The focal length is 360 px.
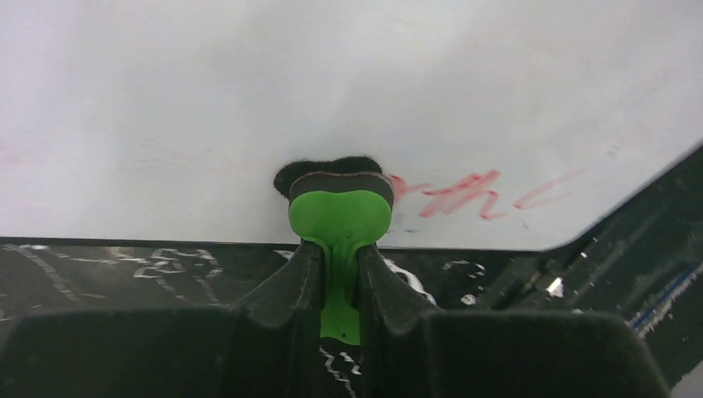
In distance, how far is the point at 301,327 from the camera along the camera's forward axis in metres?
0.07

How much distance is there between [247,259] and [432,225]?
0.09 metres

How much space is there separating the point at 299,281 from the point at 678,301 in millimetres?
248

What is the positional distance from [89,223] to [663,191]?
0.988ft

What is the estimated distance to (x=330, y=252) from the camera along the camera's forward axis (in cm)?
12.6

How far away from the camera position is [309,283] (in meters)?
0.09

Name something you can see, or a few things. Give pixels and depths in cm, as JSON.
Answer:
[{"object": "green eraser", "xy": [341, 217], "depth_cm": 12.2}]

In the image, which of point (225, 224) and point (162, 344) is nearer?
point (162, 344)

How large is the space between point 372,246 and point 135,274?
12.0 cm

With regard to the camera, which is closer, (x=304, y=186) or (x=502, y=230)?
(x=304, y=186)

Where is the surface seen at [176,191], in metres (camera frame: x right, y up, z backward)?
(-0.076, 0.005, -0.160)

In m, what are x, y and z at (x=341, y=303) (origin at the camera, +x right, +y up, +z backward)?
(-0.001, -0.037, -0.132)

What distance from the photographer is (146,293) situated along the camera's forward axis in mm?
174

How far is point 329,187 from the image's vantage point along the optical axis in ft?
0.40

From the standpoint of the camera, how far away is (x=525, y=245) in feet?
0.63

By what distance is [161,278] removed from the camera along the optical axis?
6.80 inches

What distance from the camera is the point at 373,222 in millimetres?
122

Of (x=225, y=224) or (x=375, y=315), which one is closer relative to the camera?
(x=375, y=315)
